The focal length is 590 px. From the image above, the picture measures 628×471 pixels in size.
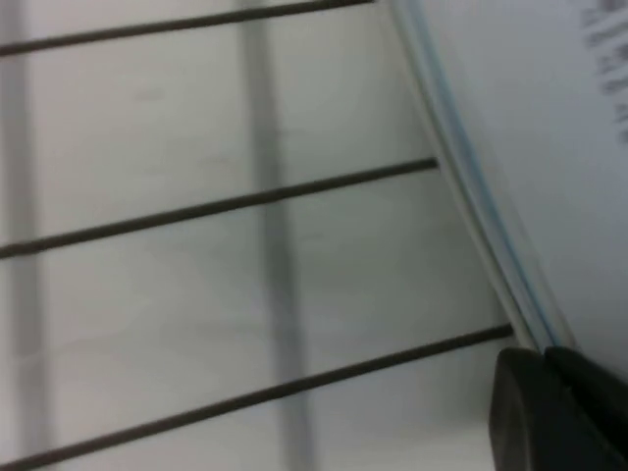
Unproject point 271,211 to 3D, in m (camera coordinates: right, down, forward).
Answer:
(-0.011, -0.006, 0.141)

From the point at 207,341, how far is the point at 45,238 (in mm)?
43

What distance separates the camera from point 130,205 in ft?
0.449

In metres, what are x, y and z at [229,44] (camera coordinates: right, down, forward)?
(-0.021, -0.048, 0.146)

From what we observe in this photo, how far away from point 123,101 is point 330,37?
0.054m

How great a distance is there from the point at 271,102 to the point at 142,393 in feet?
0.245

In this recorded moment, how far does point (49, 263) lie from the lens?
13.3 centimetres

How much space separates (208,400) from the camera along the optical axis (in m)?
0.132

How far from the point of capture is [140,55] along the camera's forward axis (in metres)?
0.143

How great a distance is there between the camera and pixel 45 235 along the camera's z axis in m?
0.133

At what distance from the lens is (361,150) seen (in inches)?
5.64

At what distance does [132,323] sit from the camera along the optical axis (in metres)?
0.133

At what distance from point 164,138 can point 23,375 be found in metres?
0.061

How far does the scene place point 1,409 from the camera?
0.127m

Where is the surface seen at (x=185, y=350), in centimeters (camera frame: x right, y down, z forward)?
(-2.9, 2.6, 13.3)

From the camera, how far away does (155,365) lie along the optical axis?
13.2 centimetres

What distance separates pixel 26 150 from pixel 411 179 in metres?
0.089

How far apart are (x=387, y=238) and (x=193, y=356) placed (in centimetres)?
5.2
